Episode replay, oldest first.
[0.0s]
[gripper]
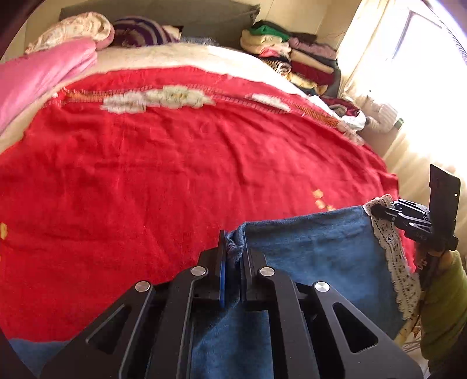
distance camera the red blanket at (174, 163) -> Approximately 18.0 cm.
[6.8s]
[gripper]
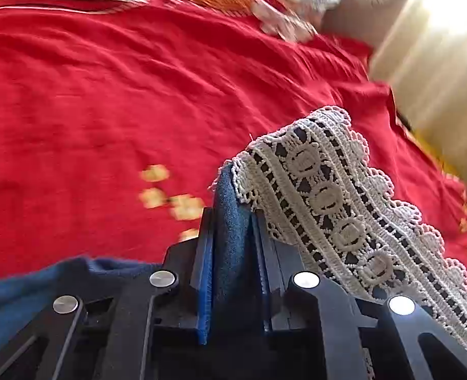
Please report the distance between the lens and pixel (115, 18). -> About 28.9 cm from the camera.
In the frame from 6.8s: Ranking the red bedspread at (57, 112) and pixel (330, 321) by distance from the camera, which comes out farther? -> My answer is the red bedspread at (57, 112).
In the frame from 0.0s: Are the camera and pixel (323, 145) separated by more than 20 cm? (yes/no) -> yes
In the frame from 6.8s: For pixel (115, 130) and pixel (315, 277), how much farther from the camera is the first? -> I'd say 13.0 cm.
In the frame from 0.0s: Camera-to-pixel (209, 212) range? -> About 15.9 cm.
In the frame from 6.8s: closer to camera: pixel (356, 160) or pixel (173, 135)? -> Pixel (356, 160) is closer to the camera.
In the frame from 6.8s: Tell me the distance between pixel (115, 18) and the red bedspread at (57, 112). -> 15.8 cm
